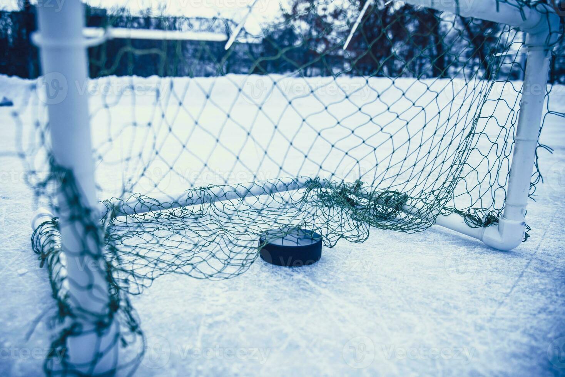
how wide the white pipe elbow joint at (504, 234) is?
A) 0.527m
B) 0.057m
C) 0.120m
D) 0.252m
B

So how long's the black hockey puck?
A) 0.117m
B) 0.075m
B

